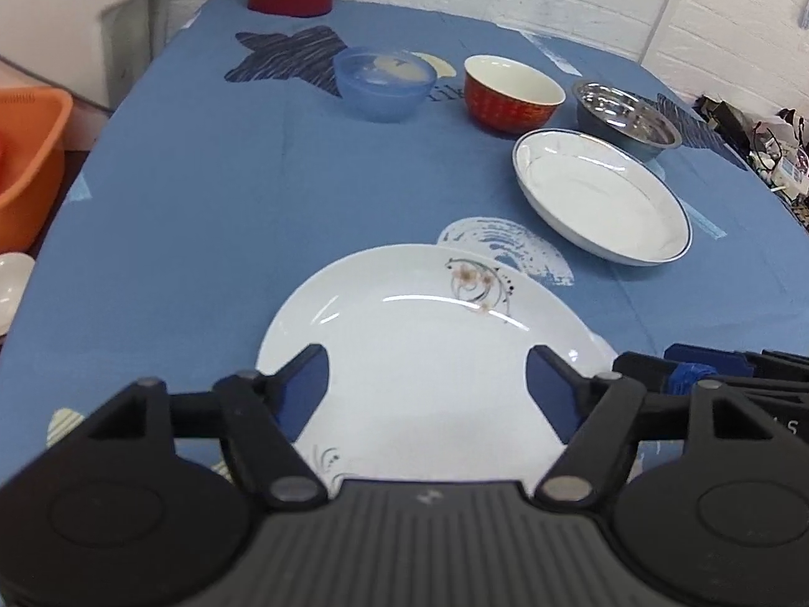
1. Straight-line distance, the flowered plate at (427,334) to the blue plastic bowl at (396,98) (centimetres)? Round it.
24 centimetres
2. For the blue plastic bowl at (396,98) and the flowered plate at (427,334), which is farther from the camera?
the blue plastic bowl
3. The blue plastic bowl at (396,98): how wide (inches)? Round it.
3 inches
